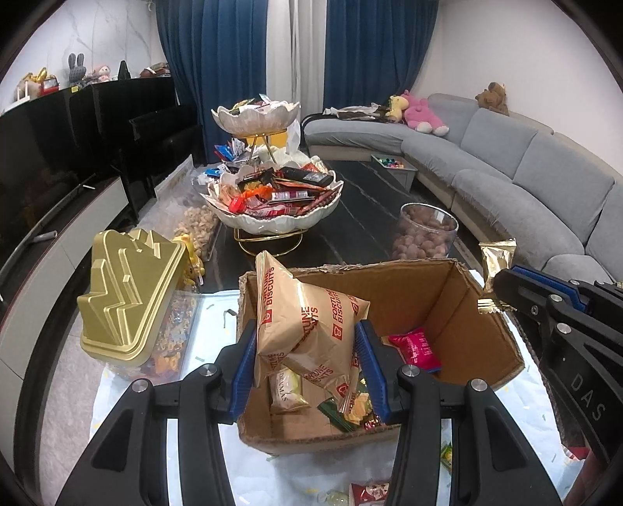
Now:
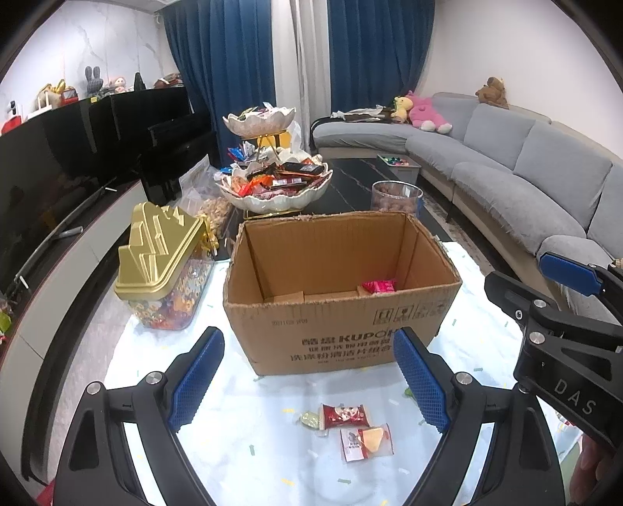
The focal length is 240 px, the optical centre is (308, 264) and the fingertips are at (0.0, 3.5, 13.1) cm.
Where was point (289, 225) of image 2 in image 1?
[310, 277]
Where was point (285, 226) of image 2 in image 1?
[306, 279]
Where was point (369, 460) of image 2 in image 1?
out of view
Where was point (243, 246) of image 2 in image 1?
[248, 318]
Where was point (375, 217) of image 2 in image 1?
[419, 267]
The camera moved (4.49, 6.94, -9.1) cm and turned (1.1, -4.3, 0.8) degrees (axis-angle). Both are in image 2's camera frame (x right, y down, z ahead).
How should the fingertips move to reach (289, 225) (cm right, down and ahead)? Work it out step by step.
Same point in image 1: (310, 277)
Lens distortion: small
Corrected for the turn = (310, 277) rotated by (-1.1, 4.3, -0.8) degrees = (328, 282)
Disparity in y = 282 - 225 = 57 px
Pixels from centre = 282 - 264 = 18 px
Depth = (focal length * move down - pixels from centre * move ahead) / disparity = (240 * 6.94 - 18 * (-9.1)) / 57 = (1665.6 - (-163.8)) / 57 = 1829.4 / 57 = 32.1 cm
Right of the camera = (x - centre x) * depth / focal length = (289 - 308) * 32.1 / 240 = -2.5 cm
Down from the camera = (y - centre y) * depth / focal length = (225 - 264) * 32.1 / 240 = -5.2 cm
Offset = (right, down, depth) - fingertips = (-2.5, -5.2, 32.1) - (0.0, 3.5, 13.1) = (-2.5, -8.7, 19.0) cm
Between the fingers? no
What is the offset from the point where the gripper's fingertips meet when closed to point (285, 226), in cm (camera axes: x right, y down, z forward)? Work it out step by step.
Same point in image 1: (306, 279)
Lens distortion: small
Corrected for the turn = (306, 279) rotated by (-1.1, 4.3, -0.8) degrees = (324, 284)
Disparity in y = 284 - 226 = 58 px
Pixels from centre = 284 - 264 = 20 px
Depth = (focal length * move down - pixels from centre * move ahead) / disparity = (240 * 6.94 - 20 * (-9.1)) / 58 = (1665.6 - (-182)) / 58 = 1847.6 / 58 = 31.9 cm
Right of the camera = (x - centre x) * depth / focal length = (285 - 308) * 31.9 / 240 = -3.1 cm
Down from the camera = (y - centre y) * depth / focal length = (226 - 264) * 31.9 / 240 = -5.1 cm
Offset = (right, down, depth) - fingertips = (-3.1, -5.1, 31.9) - (0.0, 3.5, 13.1) = (-3.1, -8.6, 18.8) cm
Between the fingers? no
